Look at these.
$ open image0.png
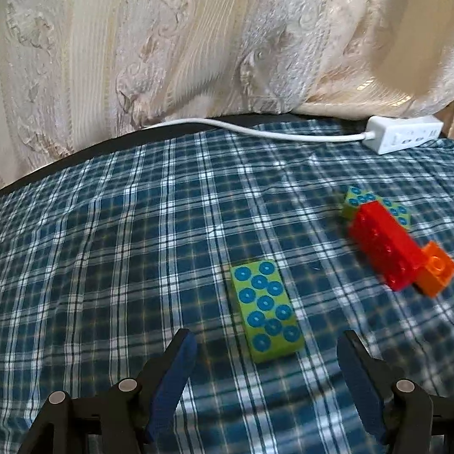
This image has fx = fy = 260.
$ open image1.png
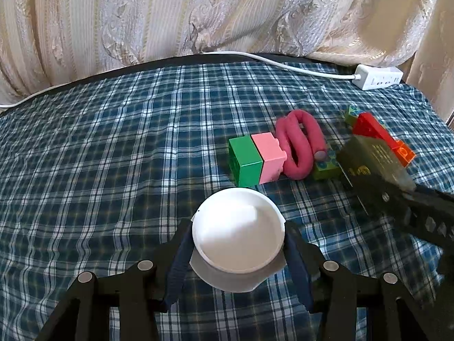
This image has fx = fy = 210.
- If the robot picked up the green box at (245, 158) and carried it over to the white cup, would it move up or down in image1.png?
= down
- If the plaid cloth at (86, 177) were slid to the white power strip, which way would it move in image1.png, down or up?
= up
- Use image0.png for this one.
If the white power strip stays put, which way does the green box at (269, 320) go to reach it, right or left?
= right
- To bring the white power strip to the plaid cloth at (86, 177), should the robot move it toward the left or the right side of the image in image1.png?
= left
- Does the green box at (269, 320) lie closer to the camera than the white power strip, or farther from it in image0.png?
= closer
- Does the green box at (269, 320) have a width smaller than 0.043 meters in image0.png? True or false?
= true
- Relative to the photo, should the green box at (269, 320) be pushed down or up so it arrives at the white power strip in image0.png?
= up
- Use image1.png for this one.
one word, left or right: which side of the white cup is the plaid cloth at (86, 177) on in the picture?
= left
